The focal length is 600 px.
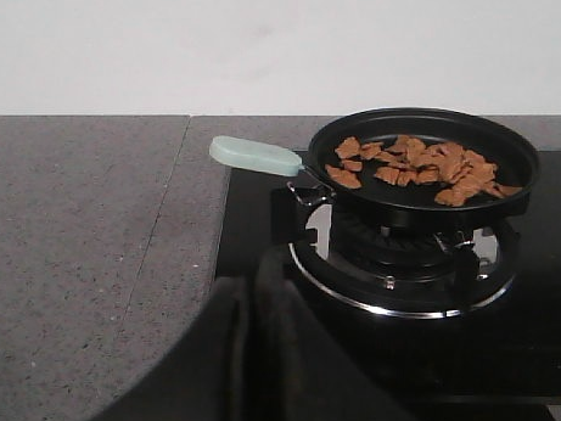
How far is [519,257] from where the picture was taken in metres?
0.466

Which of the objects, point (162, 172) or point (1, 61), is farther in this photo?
point (1, 61)

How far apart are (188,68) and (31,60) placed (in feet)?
0.588

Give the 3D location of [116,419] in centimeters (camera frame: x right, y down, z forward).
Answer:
(-1.7, 2.2, 6.4)

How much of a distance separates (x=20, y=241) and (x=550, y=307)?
415mm

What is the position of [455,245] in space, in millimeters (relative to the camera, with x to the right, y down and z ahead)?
(114, 22, 397)

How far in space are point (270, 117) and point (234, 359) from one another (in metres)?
0.641

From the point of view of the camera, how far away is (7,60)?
67.6cm

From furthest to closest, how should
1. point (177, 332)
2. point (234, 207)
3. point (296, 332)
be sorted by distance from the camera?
point (234, 207)
point (177, 332)
point (296, 332)

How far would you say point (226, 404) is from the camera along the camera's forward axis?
0.070 m

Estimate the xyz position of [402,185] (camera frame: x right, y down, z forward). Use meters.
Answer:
(0.090, -0.019, 0.448)

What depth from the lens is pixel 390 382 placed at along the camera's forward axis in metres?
0.374

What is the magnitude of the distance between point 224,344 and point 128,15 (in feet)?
2.070

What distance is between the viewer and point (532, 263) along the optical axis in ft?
1.561

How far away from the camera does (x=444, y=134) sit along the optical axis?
1.666 feet

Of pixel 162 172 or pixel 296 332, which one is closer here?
pixel 296 332

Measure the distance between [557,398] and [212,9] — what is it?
0.494 m

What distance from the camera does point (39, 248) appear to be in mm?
493

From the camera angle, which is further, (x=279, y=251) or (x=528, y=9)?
(x=528, y=9)

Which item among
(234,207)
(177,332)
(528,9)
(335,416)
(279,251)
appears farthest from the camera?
(528,9)

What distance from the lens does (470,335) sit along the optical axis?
16.11 inches

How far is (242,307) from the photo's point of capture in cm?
10.4

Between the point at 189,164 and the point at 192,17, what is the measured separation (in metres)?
0.170
